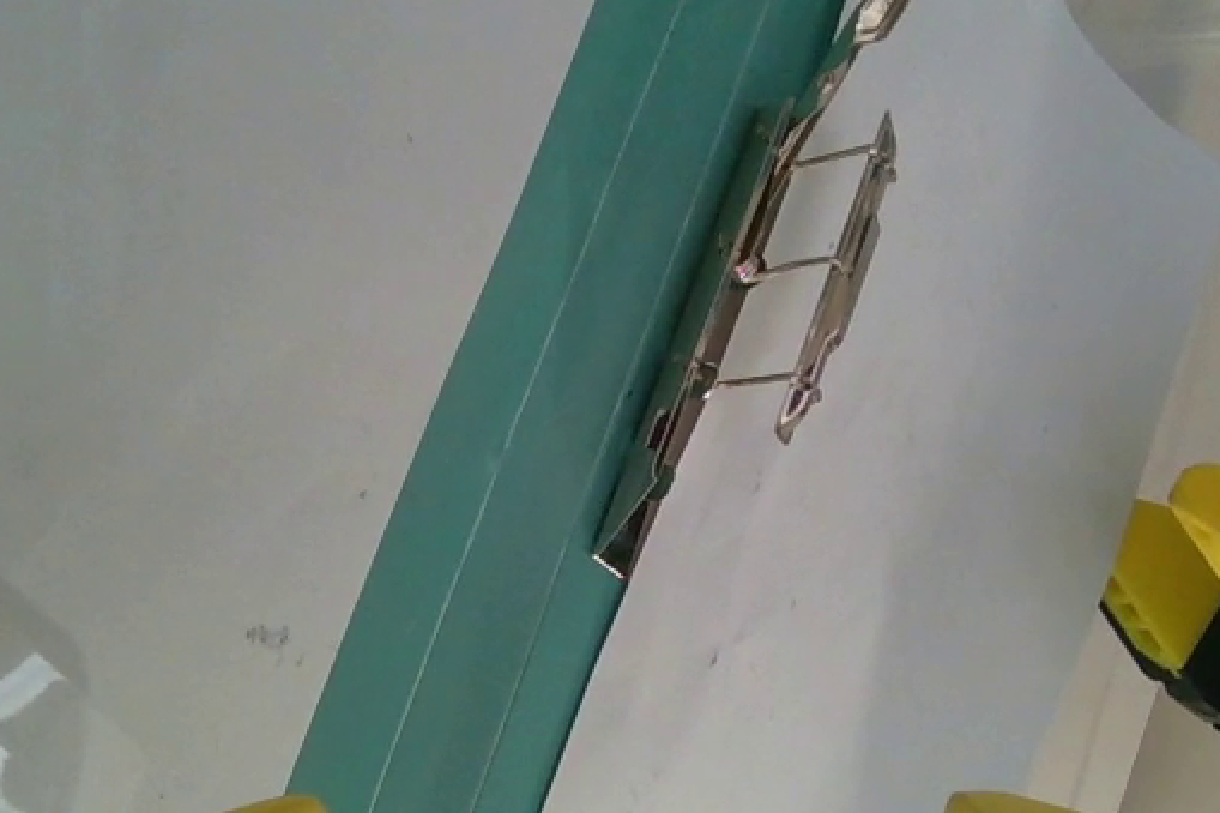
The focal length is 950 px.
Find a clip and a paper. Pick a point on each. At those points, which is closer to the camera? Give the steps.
Clip: pixel (732, 269), depth ≈ 18.2 cm
Paper: pixel (844, 646), depth ≈ 27.9 cm
Compare the depths: 18.2 < 27.9
Closer: clip
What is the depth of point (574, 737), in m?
0.196
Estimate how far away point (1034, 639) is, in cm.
41.8
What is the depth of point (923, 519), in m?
0.299
